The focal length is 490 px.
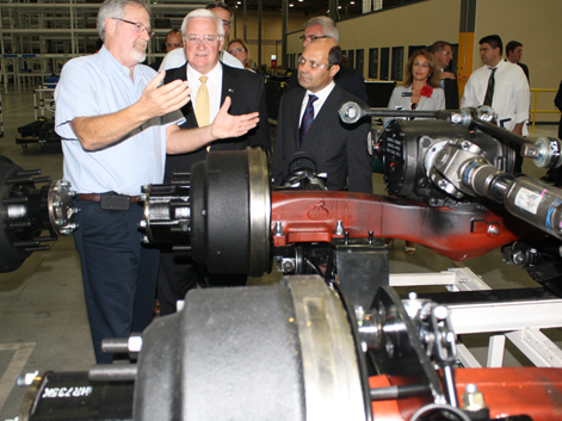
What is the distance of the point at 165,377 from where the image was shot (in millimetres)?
533

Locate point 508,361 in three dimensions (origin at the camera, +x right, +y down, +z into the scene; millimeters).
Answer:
(1141, 758, 2454)

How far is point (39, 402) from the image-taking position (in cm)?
65

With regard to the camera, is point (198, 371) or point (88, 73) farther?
point (88, 73)

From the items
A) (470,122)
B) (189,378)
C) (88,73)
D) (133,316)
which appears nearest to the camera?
(189,378)

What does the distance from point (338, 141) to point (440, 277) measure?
2.57 feet

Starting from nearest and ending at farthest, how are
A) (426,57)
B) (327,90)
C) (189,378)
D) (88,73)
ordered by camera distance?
(189,378), (88,73), (327,90), (426,57)

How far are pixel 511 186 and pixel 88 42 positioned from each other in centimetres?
1404

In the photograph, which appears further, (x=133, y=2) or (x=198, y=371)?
(x=133, y=2)

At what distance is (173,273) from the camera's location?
2.40 metres

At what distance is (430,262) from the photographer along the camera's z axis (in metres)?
3.76

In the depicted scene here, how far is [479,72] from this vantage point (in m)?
4.80

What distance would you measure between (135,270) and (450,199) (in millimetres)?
1144

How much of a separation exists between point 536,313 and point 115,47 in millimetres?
1651

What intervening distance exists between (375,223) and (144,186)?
668mm

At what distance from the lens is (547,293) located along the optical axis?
146cm

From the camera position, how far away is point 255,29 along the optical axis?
3410 cm

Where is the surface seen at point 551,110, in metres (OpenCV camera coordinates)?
(6.36, -2.35, 11.37)

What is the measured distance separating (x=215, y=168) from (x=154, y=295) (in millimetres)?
1080

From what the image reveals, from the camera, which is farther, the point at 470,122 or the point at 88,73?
the point at 88,73

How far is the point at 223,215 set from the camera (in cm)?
115

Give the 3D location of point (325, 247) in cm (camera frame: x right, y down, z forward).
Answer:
(14, 12, 156)

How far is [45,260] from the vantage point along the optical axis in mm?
3781
